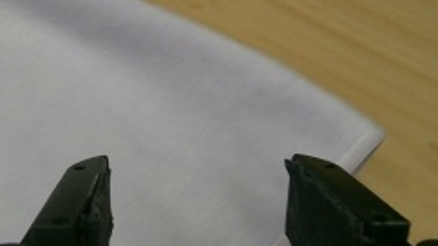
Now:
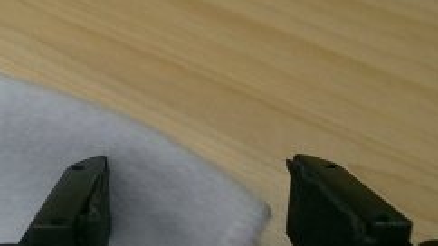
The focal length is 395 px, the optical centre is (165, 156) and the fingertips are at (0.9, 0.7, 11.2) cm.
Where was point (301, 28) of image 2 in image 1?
[406, 58]
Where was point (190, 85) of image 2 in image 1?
[326, 78]
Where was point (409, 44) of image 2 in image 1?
out of view
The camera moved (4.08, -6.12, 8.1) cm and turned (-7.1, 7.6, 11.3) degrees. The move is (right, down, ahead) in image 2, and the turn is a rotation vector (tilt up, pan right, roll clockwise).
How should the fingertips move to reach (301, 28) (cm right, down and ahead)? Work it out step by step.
Same point in image 1: (406, 58)
Lens distortion: small
Without the rotation = (406, 58) rotated by (7.1, -7.6, -11.3) degrees = (321, -27)
Shift in y = -27 - 28 = -55 px
Pixels from centre = -27 - 156 = -183 px
Depth = (focal length * move down - pixels from centre * move ahead) / shift = (395 * (-6.12) - (-183) * 8.1) / (-55) = (-2417.4 - (-1482.3)) / (-55) = -935.1 / (-55) = 17.0 cm
Right of the camera = (x - centre x) * depth / focal length = (301 - 165) * 17.0 / 395 = 5.9 cm
Down from the camera = (y - centre y) * depth / focal length = (28 - 156) * 17.0 / 395 = -5.5 cm
From the fingertips = (right, down, depth) - fingertips = (5.9, -5.5, 17.0) - (0.9, 0.7, 11.2) = (5.0, -6.2, 5.8) cm
Between the fingers? no
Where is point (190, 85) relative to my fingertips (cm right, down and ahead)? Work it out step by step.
Same point in image 1: (326, 78)
Lens distortion: small
Without the rotation = (326, 78) rotated by (7.1, -7.6, -11.3) degrees = (250, 5)
Shift in y = 5 - 85 = -80 px
Pixels from centre = 5 - 156 = -151 px
Depth = (focal length * move down - pixels from centre * move ahead) / shift = (395 * (-6.12) - (-151) * 8.1) / (-80) = (-2417.4 - (-1223.1)) / (-80) = -1194.3 / (-80) = 14.9 cm
Right of the camera = (x - centre x) * depth / focal length = (190 - 165) * 14.9 / 395 = 0.9 cm
Down from the camera = (y - centre y) * depth / focal length = (85 - 156) * 14.9 / 395 = -2.7 cm
From the fingertips = (right, down, depth) - fingertips = (0.9, -2.7, 14.9) - (0.9, 0.7, 11.2) = (0.0, -3.4, 3.7) cm
Between the fingers? no
